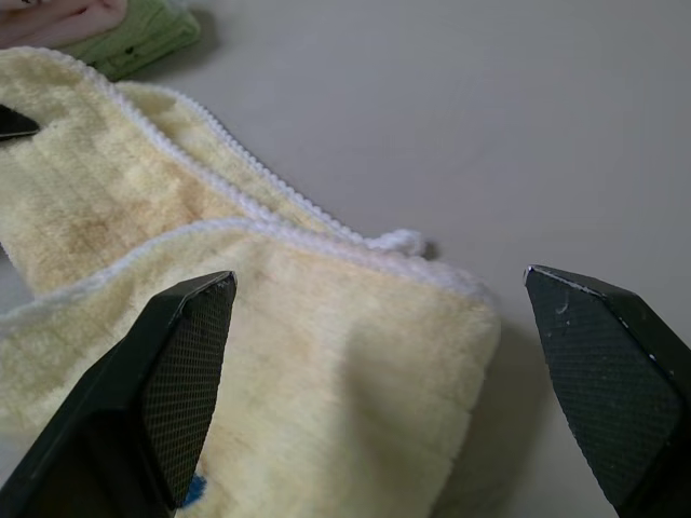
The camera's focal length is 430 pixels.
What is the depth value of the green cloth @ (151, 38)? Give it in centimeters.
31.6 centimeters or so.
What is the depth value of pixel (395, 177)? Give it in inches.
Close to 8.1 inches.
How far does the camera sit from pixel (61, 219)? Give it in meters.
About 0.201 meters from the camera.
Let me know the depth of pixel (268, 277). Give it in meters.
About 0.164 meters.
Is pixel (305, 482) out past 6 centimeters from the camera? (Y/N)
Y
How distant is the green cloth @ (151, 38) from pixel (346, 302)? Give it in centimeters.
I get 28.5 centimeters.
